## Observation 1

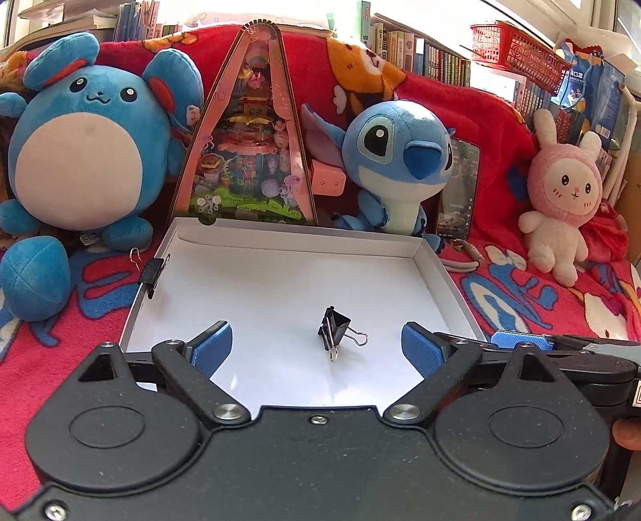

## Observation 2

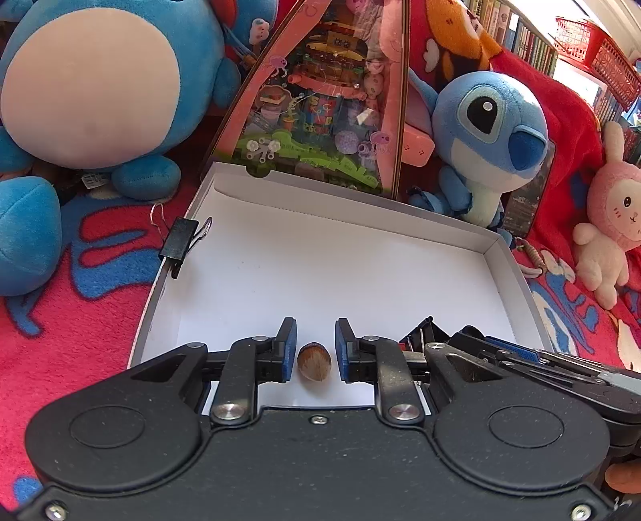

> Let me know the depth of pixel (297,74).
20.4 cm
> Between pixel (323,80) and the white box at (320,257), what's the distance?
14.0 cm
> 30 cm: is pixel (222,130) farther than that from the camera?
No
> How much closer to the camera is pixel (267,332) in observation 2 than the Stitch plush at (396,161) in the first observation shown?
13.0 cm
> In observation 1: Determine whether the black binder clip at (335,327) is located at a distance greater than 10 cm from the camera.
Yes
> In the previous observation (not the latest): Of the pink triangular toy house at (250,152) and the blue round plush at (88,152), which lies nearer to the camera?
The blue round plush
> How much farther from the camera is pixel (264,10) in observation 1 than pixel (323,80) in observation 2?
22.8 cm
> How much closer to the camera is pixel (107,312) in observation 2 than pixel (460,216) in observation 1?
30.4 cm
